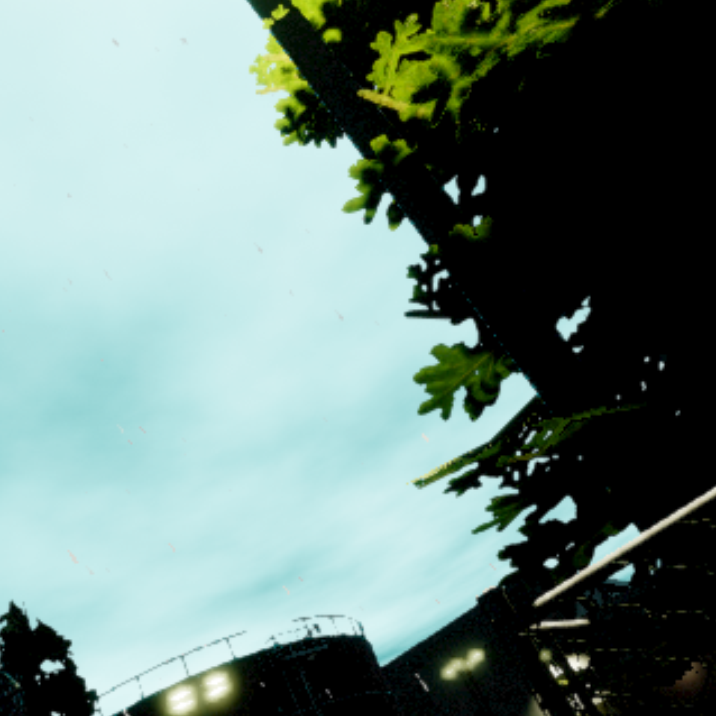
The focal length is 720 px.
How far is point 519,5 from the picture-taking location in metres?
2.68

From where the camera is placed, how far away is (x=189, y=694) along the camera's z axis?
77.4ft

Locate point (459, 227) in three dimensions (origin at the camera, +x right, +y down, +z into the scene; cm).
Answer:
(36, -45, 266)

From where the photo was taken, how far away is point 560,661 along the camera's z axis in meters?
1.51

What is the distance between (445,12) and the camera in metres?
2.63

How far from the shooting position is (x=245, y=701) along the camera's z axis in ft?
95.0

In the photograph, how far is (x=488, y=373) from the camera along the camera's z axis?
3.24 m

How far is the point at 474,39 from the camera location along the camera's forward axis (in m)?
2.80

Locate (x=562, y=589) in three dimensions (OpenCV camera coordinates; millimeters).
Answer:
(454, 521, 1572)

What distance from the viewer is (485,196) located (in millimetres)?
3959

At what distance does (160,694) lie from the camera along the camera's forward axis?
28833 mm

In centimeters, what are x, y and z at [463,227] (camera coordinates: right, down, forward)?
(37, -45, 266)
